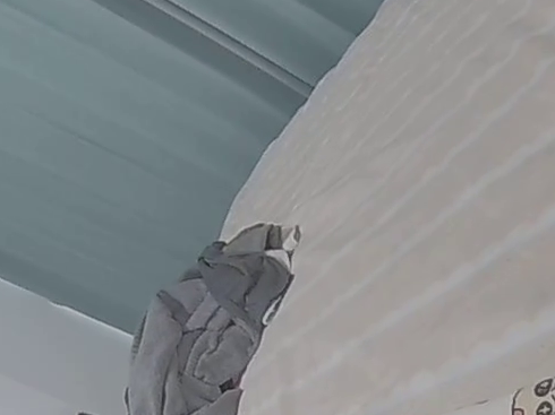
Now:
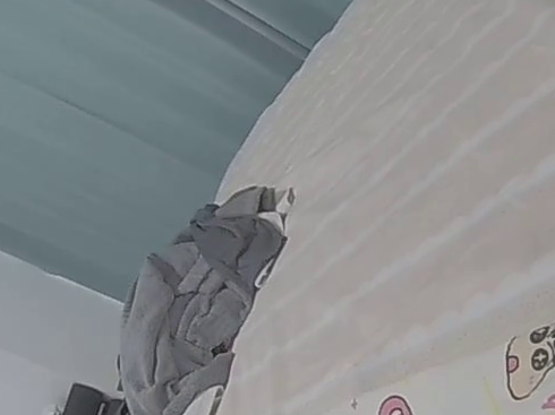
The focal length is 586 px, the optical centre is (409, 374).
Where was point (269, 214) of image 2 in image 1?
[275, 252]
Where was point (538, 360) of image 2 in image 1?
[542, 412]
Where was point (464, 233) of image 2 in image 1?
[470, 280]
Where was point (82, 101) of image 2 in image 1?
[89, 134]
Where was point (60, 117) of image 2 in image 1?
[67, 149]
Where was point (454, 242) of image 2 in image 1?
[460, 289]
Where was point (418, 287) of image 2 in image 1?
[425, 333]
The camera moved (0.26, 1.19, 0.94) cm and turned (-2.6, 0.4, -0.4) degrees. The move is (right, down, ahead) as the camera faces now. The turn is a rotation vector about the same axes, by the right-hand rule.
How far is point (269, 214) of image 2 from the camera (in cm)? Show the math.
In image 1: (275, 252)
Lens distortion: small
With the camera's turn undone = (275, 252) rotated by (2.6, -0.4, 0.4) degrees = (270, 223)
Shift in y = 223 - 214 = 9 px, too small to triangulate
Estimated depth: about 82.0 cm
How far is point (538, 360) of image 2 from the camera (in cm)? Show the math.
In image 1: (542, 412)
Lens distortion: small
With the camera's turn undone = (542, 412) rotated by (2.6, -0.4, 0.4) degrees = (537, 386)
Shift in y = 386 - 360 = 26 px
Pixels from centre = 386 - 374 = 12 px
Depth = (focal length * move down - pixels from centre * move ahead) / shift = (586 * 1.19 - 12 * 0.94) / 26 = (697.34 - 11.28) / 26 = 686.06 / 26 = 26.4 cm
